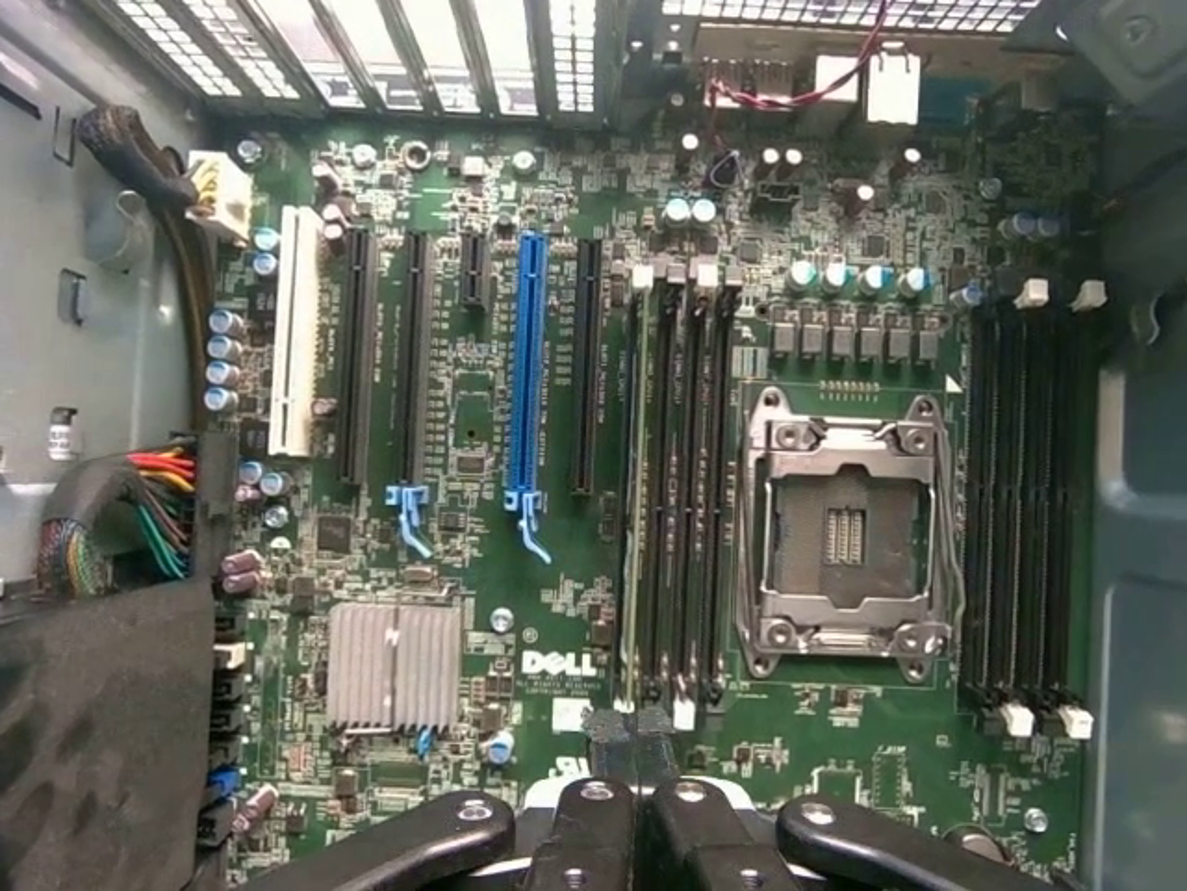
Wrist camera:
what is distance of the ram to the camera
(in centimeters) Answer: 25.8 centimetres
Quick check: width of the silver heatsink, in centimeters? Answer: 4.5 centimetres
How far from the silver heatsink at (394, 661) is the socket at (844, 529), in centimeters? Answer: 16.7 centimetres
